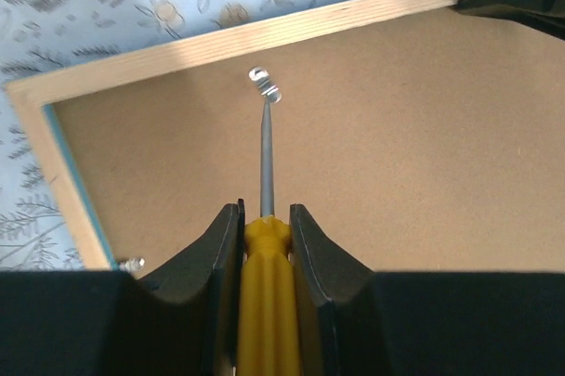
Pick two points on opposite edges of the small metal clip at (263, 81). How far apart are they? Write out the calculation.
Real size ~ 2.4 cm
Edge pixels: (253, 68), (277, 101)
Size in the image = sqrt((277 - 253)**2 + (101 - 68)**2) = 41 px
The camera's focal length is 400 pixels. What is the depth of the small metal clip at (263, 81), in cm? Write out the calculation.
Distance = focal length * real size / size in the image = 400 * 2.4 / 41 = 23.4 cm
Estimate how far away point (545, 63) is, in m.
0.25
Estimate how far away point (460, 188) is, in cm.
27.6
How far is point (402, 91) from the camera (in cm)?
24.7
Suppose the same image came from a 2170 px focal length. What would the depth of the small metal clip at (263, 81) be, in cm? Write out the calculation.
Distance = focal length * real size / size in the image = 2170 * 2.4 / 41 = 127.0 cm
